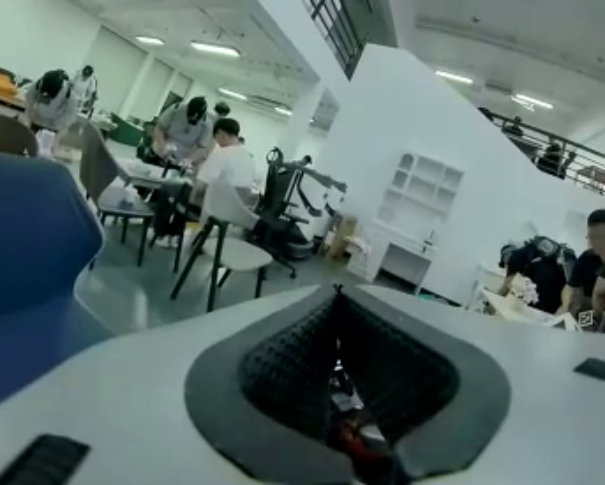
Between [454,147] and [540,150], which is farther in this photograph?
[540,150]

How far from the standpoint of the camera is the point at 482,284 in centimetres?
371.3

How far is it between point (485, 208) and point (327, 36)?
3.903m

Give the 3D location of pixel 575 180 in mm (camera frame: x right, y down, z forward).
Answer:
(6248, -942, 4229)

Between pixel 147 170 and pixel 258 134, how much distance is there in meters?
6.322

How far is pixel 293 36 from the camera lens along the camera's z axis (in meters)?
2.634

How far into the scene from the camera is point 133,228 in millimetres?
2430

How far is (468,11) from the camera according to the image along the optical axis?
12.856 feet

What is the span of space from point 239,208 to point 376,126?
129.65 inches

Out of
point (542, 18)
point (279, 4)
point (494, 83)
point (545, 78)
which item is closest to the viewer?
point (279, 4)

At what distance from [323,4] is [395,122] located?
7.516ft

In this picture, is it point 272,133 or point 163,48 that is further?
point 272,133

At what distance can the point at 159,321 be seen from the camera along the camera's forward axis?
5.214 ft

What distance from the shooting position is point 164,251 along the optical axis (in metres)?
2.345

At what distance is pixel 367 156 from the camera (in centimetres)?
422.7

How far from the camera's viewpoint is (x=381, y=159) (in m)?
4.128

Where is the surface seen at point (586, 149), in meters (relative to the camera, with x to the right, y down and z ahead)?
(6.413, -1.609, 3.833)

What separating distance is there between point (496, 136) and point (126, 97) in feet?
28.671

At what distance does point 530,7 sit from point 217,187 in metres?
6.880

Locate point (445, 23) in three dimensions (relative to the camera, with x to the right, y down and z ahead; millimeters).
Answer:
(3704, -5507, 4720)

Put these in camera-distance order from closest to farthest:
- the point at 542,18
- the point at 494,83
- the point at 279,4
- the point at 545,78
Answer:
the point at 279,4 → the point at 542,18 → the point at 545,78 → the point at 494,83

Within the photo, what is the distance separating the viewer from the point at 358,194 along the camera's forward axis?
430.4cm

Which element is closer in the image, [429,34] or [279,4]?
[279,4]
